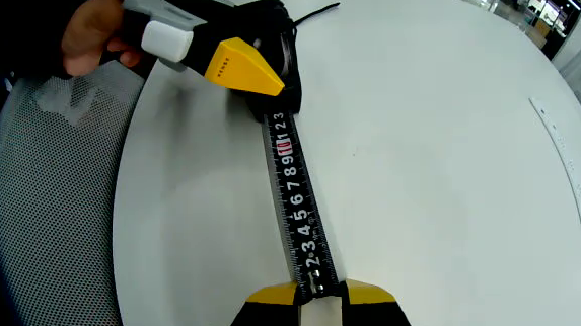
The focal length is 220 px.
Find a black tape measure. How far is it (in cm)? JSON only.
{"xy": [300, 223], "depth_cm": 12.6}
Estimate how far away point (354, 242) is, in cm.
13.6
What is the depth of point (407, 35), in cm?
23.5
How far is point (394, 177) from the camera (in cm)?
15.3
